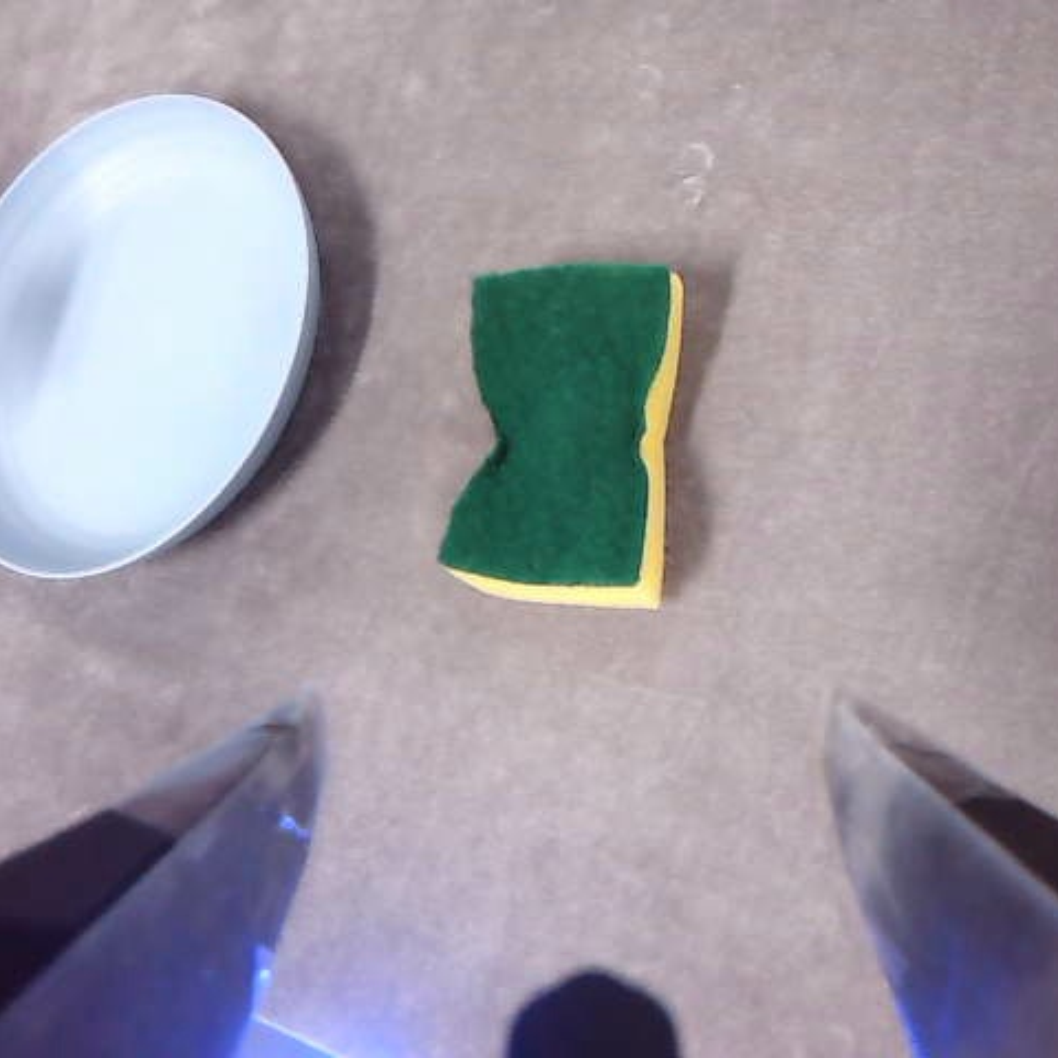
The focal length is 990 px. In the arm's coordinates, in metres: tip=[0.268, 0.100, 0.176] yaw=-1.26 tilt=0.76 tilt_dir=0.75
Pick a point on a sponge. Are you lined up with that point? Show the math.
Sponge: pixel (565, 433)
Spot straight below the gripper: (793, 783)
Error right in the image ≈ -0.055 m
Error up in the image ≈ 0.101 m
Image right, in the arm's axes = (cos(yaw), sin(yaw)) = (cos(-1.26), sin(-1.26)) = (0.306, -0.952)
Image up, in the arm's axes = (-sin(yaw), cos(yaw)) = (0.952, 0.306)
Move = error right · image right + error up · image up = -0.055 · (0.306, -0.952) + 0.101 · (0.952, 0.306) = (0.079, 0.083) m
Target = tip + move = (0.268, 0.100) + (0.079, 0.083) = (0.347, 0.183) m
Distance to move = √(0.079² + 0.083²) = 0.115 m
Lined up (within 0.02 m)? 0.115 ≥ 0.02, so no
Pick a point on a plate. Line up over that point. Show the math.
Plate: pixel (120, 331)
Spot straight below the gripper: (793, 783)
Error right in the image ≈ -0.272 m
Error up in the image ≈ 0.189 m
Image right, in the arm's axes = (cos(yaw), sin(yaw)) = (cos(-1.26), sin(-1.26)) = (0.306, -0.952)
Image up, in the arm's axes = (-sin(yaw), cos(yaw)) = (0.952, 0.306)
Move = error right · image right + error up · image up = -0.272 · (0.306, -0.952) + 0.189 · (0.952, 0.306) = (0.097, 0.317) m
Target = tip + move = (0.268, 0.100) + (0.097, 0.317) = (0.365, 0.417) m
Distance to move = √(0.097² + 0.317²) = 0.332 m
Lined up before moving (within 0.02 m)? 0.332 ≥ 0.02, so no
